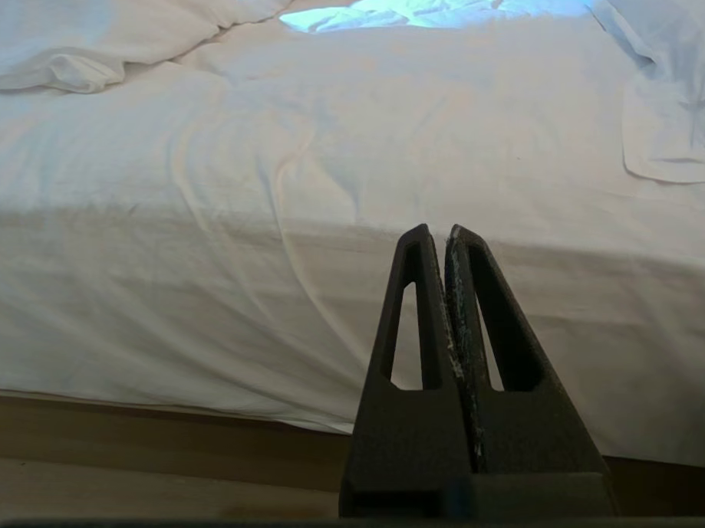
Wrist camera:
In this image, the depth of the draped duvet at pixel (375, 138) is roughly 0.457 m.
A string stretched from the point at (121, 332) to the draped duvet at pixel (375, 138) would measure 0.298 m.
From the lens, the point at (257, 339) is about 0.456 m away.
